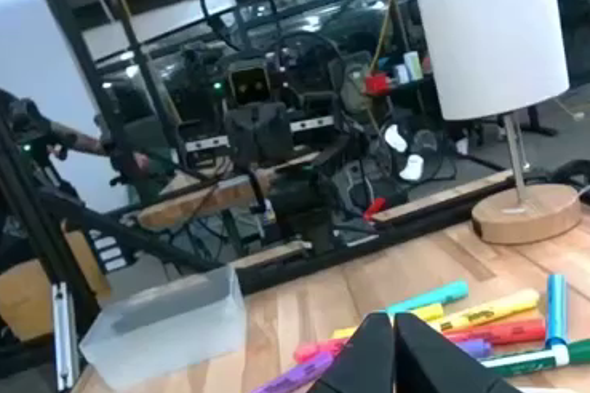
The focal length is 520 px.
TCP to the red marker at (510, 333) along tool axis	316 millimetres.
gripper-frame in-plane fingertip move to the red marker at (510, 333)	Right by 133 millimetres / down by 173 millimetres.
